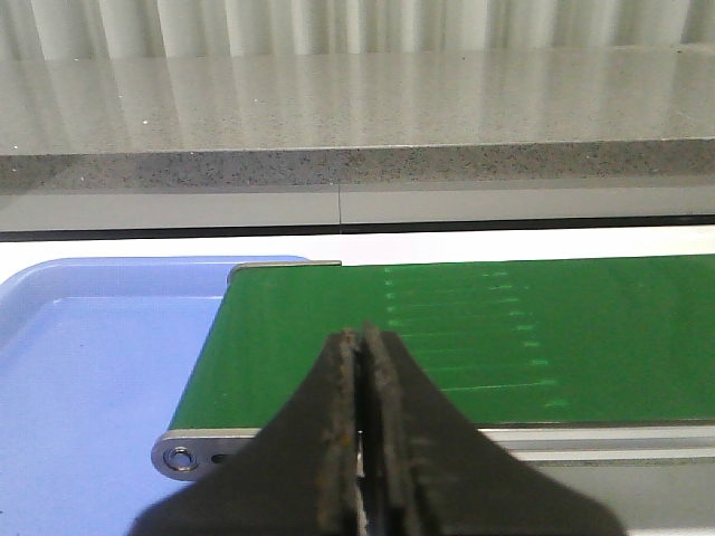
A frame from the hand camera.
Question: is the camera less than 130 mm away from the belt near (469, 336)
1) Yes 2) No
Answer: 2)

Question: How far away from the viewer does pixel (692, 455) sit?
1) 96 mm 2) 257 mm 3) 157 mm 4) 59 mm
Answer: 2)

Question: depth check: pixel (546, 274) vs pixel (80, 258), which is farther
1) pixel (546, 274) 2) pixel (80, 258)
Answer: 2)

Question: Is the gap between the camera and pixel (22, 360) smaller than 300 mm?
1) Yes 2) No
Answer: 2)

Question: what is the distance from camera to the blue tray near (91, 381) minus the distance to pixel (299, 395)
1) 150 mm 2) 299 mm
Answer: 2)

